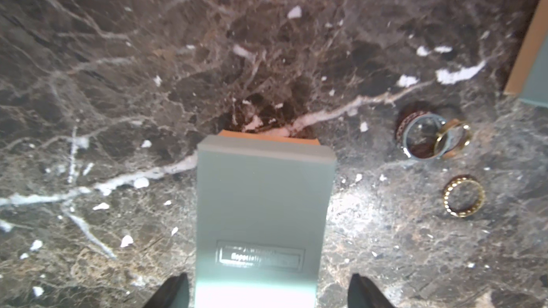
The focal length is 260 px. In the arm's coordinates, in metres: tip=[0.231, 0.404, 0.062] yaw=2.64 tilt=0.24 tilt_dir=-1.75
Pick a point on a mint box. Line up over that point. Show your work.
Mint box: pixel (264, 214)
Spot straight below the gripper: (270, 269)
Error right in the picture ≈ -0.002 m
Error up in the picture ≈ 0.022 m
Picture right, in the arm's axes = (cos(yaw), sin(yaw)) = (cos(2.64), sin(2.64)) = (-0.877, 0.481)
Picture up, in the arm's axes = (-sin(yaw), cos(yaw)) = (-0.481, -0.877)
Move = error right * picture right + error up * picture up = -0.002 * (-0.877, 0.481) + 0.022 * (-0.481, -0.877) = (-0.009, -0.020) m
Goal = tip + move = (0.231, 0.404) + (-0.009, -0.020) = (0.222, 0.384) m
Length of the move = sqrt((-0.009)^2 + (-0.020)^2) = 0.022 m
Lined up already (within 0.02 m)? 0.022 >= 0.02, so no
